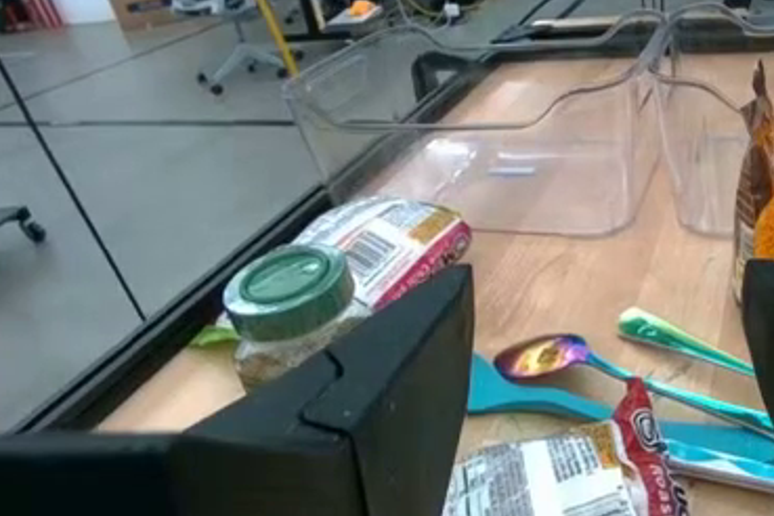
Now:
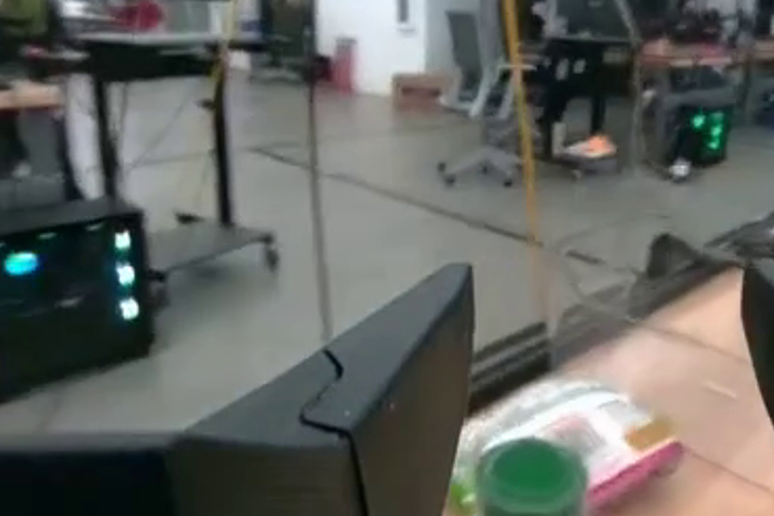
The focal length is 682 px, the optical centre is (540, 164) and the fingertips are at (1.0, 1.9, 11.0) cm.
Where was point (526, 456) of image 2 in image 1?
[280, 263]
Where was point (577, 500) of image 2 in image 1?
[339, 280]
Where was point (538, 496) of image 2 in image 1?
[292, 292]
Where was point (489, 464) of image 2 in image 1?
[241, 280]
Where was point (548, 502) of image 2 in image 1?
[304, 294]
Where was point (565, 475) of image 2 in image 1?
[322, 264]
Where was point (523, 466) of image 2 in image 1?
[276, 272]
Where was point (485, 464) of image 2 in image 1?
[237, 285]
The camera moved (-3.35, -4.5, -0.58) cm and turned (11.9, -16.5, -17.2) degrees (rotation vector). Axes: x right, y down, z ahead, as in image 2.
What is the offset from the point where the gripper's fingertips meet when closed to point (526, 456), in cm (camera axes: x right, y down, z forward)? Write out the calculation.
In image 1: (280, 263)
Lens distortion: small
Corrected for the turn = (280, 263) rotated by (-11.9, 16.5, 17.2) degrees = (442, 348)
Disparity in y = 348 - 456 = -108 px
Pixels from centre = 348 - 164 = 184 px
Depth = (focal length * move down - pixels from centre * move ahead) / disparity = (682 * (-4.5) - 184 * (-0.58)) / (-108) = (-3069 - (-106.72)) / (-108) = -2962.28 / (-108) = 27.4 cm
Right of the camera = (x - centre x) * depth / focal length = (526 - 540) * 27.4 / 682 = -0.6 cm
Down from the camera = (y - centre y) * depth / focal length = (456 - 164) * 27.4 / 682 = 11.7 cm
From the fingertips = (right, down, depth) - fingertips = (-0.6, 11.7, 27.4) - (1.0, 1.9, 11.0) = (-1.6, 9.8, 16.4) cm
Between the fingers? no
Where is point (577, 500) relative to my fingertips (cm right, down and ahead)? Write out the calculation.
In image 1: (339, 280)
Lens distortion: small
Corrected for the turn = (339, 280) rotated by (-11.9, 16.5, 17.2) degrees = (488, 385)
Disparity in y = 385 - 500 = -115 px
Pixels from centre = 385 - 164 = 221 px
Depth = (focal length * move down - pixels from centre * move ahead) / disparity = (682 * (-4.5) - 221 * (-0.58)) / (-115) = (-3069 - (-128.18)) / (-115) = -2940.82 / (-115) = 25.6 cm
Right of the camera = (x - centre x) * depth / focal length = (577 - 540) * 25.6 / 682 = 1.4 cm
Down from the camera = (y - centre y) * depth / focal length = (500 - 164) * 25.6 / 682 = 12.6 cm
From the fingertips = (right, down, depth) - fingertips = (1.4, 12.6, 25.6) - (1.0, 1.9, 11.0) = (0.4, 10.7, 14.6) cm
Between the fingers? no
